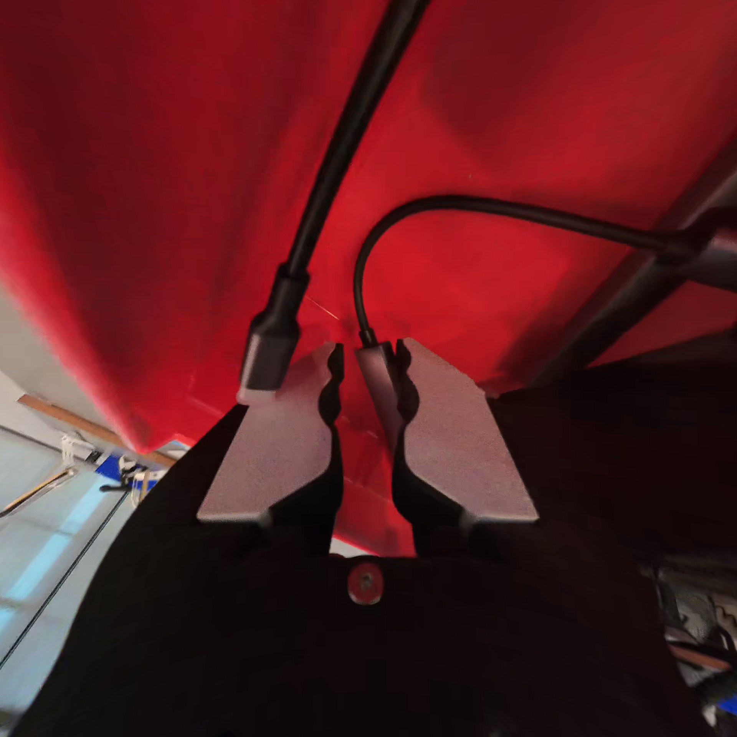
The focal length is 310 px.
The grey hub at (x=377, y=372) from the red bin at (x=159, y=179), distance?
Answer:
0.108 m
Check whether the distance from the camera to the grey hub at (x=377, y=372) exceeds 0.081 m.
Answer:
yes
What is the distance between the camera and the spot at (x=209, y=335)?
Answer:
0.107 m
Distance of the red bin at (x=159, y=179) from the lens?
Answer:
0.042 m
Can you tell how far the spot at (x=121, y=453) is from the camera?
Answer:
1.368 m
